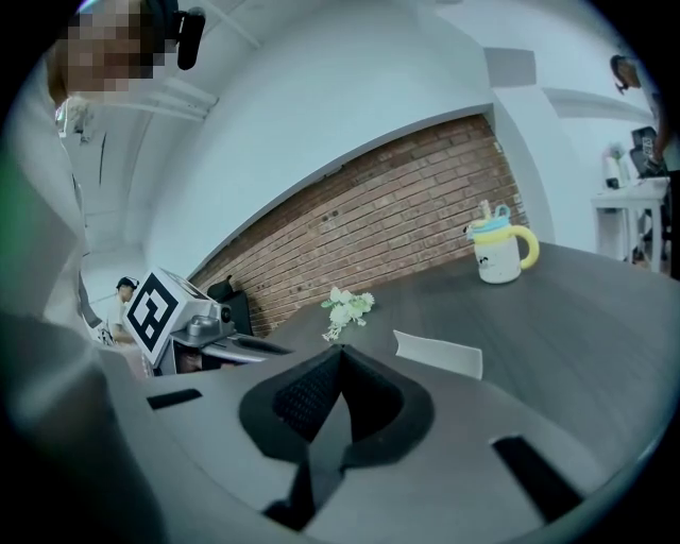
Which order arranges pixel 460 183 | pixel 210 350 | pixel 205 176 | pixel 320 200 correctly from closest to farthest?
pixel 210 350 < pixel 460 183 < pixel 320 200 < pixel 205 176

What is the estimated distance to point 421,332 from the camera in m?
0.32

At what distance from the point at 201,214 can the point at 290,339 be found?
1453mm

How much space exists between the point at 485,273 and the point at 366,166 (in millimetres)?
773

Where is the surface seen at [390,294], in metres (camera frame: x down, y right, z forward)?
(0.095, 0.189, 0.593)

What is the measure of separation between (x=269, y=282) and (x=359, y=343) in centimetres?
102.8

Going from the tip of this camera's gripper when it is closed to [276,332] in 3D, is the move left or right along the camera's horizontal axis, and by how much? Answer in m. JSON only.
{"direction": "left", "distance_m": 0.283}

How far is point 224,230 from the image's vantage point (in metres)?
1.08

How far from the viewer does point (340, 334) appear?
45.4 centimetres

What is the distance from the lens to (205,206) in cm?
110.3

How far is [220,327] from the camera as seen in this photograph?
0.14m

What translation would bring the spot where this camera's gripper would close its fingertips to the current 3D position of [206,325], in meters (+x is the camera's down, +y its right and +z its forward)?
(0.000, -0.120, 0.015)

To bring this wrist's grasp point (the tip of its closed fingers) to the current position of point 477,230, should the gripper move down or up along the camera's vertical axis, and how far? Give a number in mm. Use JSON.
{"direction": "up", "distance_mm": 155}

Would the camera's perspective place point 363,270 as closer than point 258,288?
Yes

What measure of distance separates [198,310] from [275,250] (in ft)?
3.43

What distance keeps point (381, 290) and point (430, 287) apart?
21.6 centimetres

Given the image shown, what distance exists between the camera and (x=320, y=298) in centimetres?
107.5

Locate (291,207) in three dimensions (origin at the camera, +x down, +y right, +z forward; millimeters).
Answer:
(-407, -322, 988)

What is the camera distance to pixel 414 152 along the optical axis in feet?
2.27

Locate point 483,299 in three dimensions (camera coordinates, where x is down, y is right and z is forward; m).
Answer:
(0.069, 0.337, 0.302)

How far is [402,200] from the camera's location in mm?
779

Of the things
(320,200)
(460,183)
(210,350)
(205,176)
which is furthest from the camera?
(205,176)

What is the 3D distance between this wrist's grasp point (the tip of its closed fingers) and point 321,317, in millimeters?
567

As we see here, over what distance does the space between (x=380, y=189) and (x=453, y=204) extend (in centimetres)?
38.9

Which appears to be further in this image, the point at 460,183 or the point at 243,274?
the point at 243,274

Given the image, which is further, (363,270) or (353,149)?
(363,270)

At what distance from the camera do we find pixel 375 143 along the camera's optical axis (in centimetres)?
67.3
